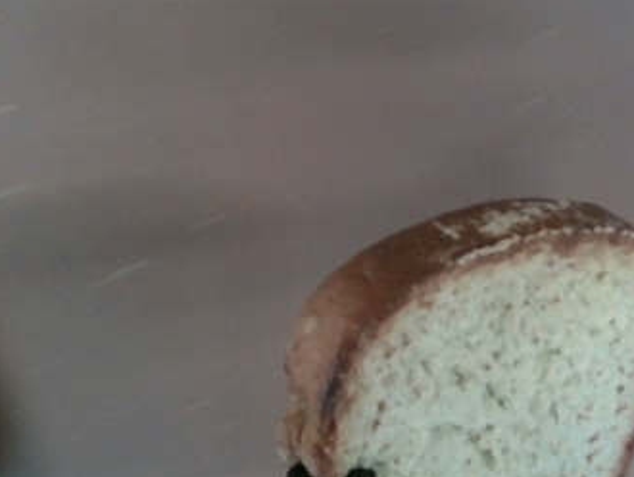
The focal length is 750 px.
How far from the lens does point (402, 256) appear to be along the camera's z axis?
15.1cm

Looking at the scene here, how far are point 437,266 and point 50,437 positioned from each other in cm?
24.9

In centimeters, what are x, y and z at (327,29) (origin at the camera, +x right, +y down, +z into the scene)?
(0.4, -7.9, 28.4)

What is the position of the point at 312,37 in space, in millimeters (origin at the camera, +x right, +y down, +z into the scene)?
(-1, -76, 284)

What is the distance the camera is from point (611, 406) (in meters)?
0.177

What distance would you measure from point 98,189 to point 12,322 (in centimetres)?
6.7

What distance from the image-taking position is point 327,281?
0.154 m

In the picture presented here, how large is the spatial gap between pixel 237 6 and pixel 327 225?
0.097 m

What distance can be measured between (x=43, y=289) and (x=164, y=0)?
123mm

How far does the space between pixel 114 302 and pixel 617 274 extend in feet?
0.701

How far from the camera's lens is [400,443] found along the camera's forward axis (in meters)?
0.153

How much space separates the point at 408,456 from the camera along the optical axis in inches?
6.11

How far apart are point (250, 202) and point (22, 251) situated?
0.089m

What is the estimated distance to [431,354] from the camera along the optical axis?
5.87 inches

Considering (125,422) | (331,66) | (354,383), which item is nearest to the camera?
(354,383)

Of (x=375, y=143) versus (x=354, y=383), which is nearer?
(x=354, y=383)

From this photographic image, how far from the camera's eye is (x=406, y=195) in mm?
320

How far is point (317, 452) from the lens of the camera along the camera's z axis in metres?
0.147

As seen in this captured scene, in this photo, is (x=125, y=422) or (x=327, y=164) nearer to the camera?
(x=327, y=164)

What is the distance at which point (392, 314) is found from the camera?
0.142 meters

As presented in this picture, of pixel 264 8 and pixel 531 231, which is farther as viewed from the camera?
pixel 264 8

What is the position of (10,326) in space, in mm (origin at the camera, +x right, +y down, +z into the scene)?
(-122, 35, 308)

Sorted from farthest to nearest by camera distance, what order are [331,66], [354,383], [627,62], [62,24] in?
[627,62] > [331,66] > [62,24] > [354,383]
